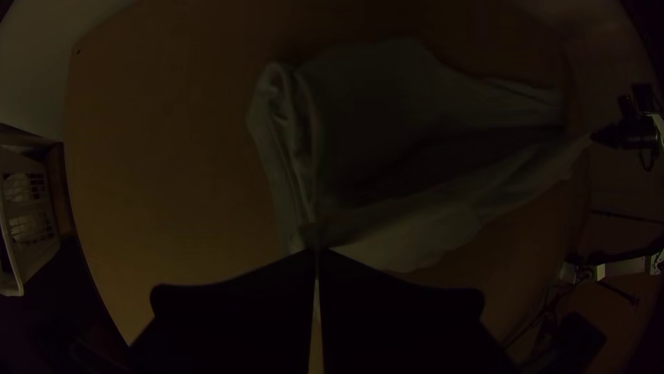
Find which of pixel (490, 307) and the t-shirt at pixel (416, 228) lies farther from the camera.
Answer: pixel (490, 307)
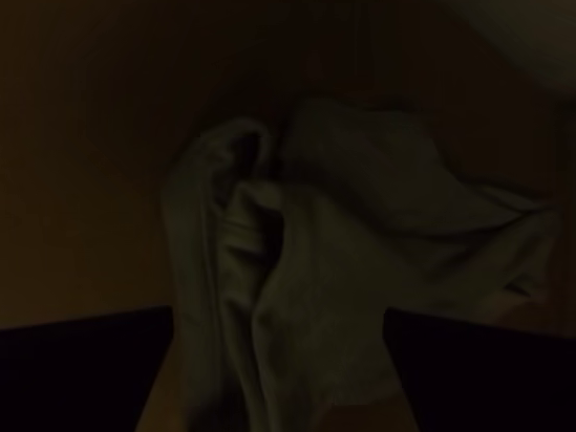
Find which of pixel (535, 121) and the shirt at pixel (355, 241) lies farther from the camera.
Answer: pixel (535, 121)
